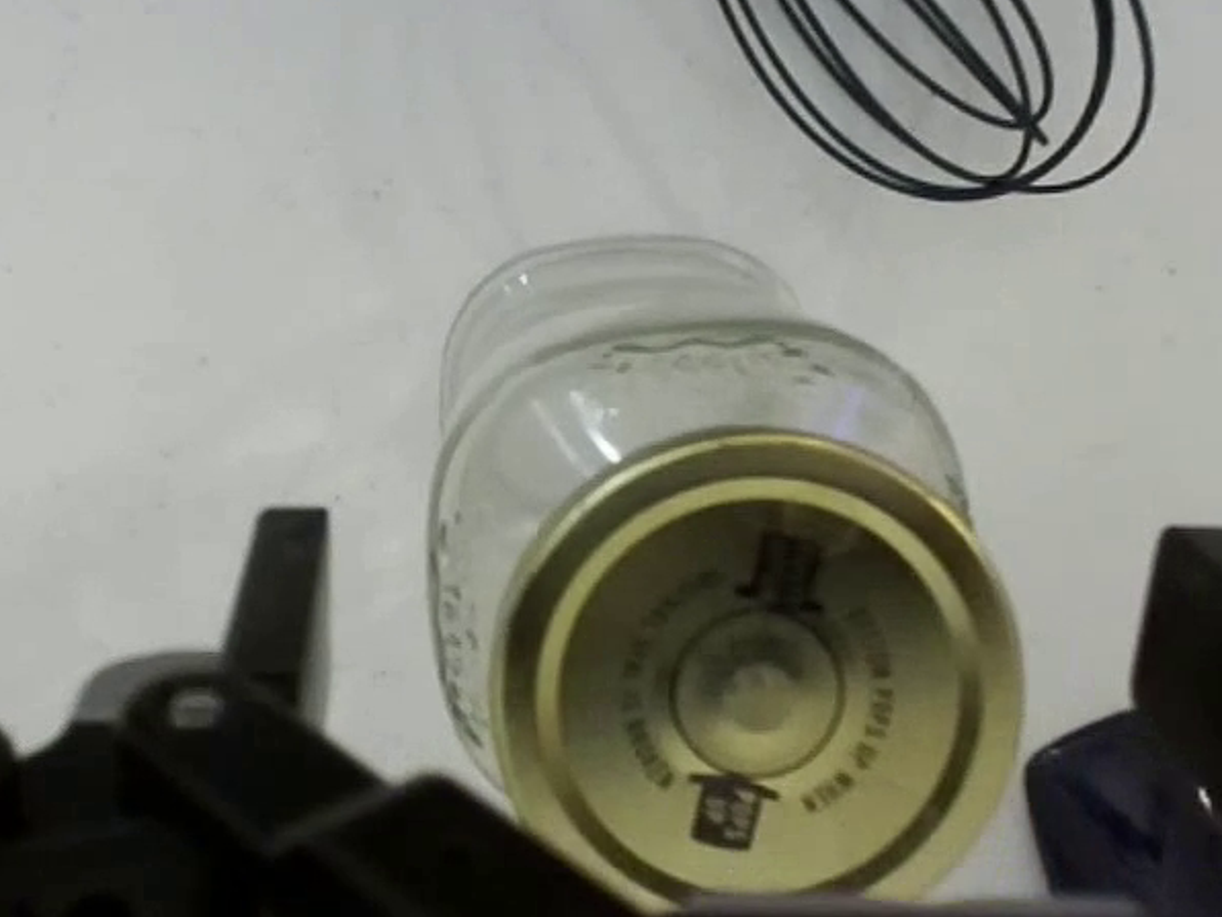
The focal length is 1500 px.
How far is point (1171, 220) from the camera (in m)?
0.345
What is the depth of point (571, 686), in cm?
18.2
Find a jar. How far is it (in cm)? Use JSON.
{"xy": [712, 589], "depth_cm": 18.2}
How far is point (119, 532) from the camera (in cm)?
36.7
